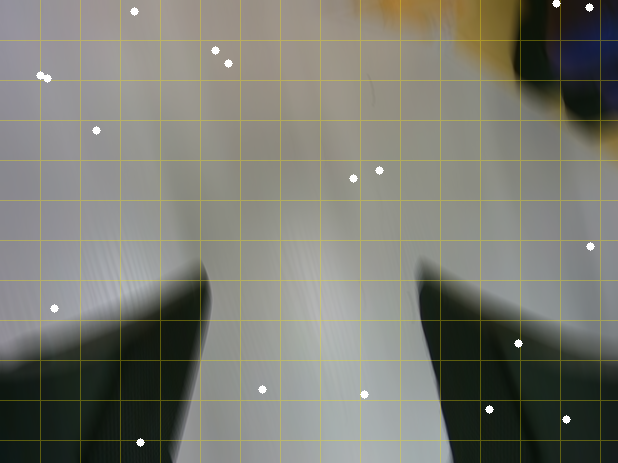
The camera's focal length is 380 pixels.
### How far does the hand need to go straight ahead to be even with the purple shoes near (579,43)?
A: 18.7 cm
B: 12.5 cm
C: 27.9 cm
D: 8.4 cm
C

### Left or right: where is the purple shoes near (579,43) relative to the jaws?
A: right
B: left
A

